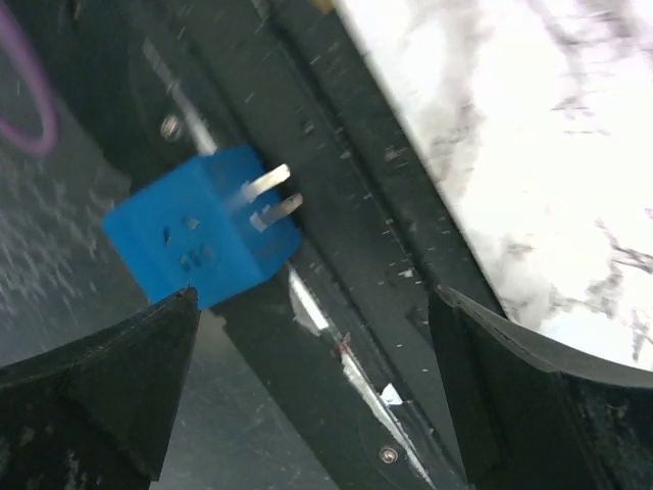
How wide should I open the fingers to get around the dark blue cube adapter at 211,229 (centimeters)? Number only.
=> 7.8
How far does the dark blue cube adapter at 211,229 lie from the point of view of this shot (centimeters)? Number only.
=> 16.6
